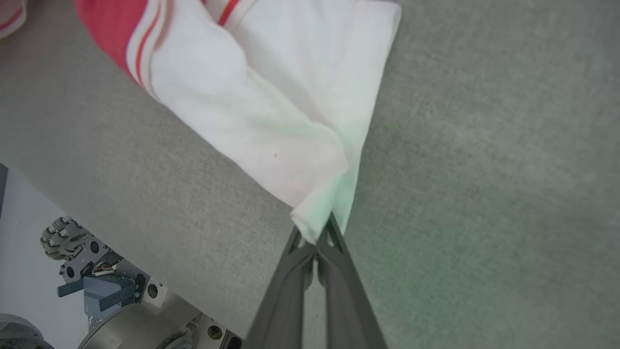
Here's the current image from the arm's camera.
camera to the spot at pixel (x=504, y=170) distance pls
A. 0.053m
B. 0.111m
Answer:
B
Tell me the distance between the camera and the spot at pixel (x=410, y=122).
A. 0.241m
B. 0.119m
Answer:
B
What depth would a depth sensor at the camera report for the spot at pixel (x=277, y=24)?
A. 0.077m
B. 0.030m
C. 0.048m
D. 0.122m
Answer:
D
